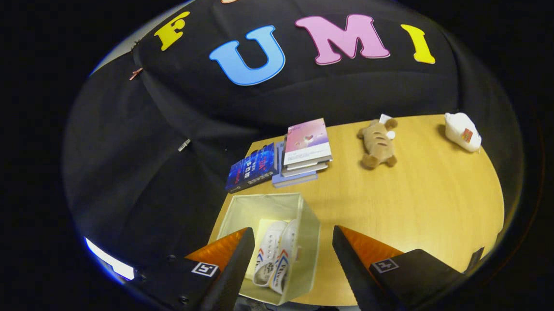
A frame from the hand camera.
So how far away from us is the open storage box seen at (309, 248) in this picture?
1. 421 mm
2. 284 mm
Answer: 2.
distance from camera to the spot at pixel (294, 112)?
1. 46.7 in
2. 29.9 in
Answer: 2.
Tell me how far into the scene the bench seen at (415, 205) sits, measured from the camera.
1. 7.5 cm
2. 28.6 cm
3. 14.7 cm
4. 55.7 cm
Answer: 2.
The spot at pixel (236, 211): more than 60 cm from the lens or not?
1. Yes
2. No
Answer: 2.
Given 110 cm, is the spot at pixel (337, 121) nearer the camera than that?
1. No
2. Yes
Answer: 2.
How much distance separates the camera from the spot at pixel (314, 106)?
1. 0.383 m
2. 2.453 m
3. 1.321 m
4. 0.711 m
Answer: 4.
